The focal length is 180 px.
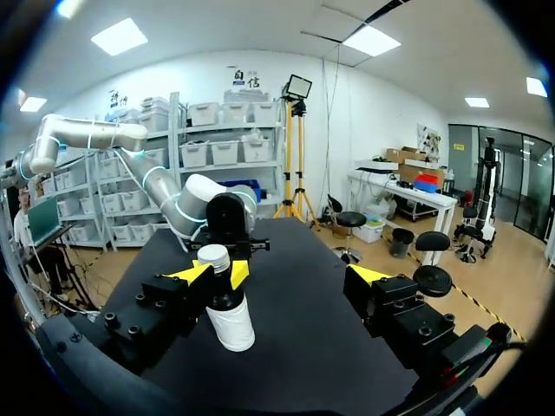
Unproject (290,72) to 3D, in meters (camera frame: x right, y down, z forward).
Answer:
(0.116, -1.841, 2.051)

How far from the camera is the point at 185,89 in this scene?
5.888 feet

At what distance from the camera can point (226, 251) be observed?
0.693 feet

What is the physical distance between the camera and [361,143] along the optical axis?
8.522 feet

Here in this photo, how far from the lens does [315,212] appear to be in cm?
270.1

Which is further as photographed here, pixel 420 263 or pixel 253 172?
pixel 253 172

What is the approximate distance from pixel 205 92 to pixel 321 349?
2.594 meters

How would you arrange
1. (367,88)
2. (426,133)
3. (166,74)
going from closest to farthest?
(166,74) < (367,88) < (426,133)

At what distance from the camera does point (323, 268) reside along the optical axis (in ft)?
1.587

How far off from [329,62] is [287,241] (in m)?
2.832

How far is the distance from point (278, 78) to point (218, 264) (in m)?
2.570

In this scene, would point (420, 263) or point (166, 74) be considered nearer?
point (420, 263)

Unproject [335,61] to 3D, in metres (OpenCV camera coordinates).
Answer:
(0.823, -2.218, 2.080)

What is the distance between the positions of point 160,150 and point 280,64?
1.903 m

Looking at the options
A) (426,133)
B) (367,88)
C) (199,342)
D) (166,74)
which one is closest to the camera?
(199,342)

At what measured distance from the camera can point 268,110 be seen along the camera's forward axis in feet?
5.653

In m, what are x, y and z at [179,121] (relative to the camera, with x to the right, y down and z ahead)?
(-1.110, -0.902, 1.606)

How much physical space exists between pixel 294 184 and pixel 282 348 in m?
2.260

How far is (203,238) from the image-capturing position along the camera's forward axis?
301 millimetres

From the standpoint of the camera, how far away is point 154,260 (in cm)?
48.8

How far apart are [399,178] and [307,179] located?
125.8 cm

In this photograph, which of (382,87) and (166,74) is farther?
(382,87)

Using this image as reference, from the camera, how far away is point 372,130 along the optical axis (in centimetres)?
258.7
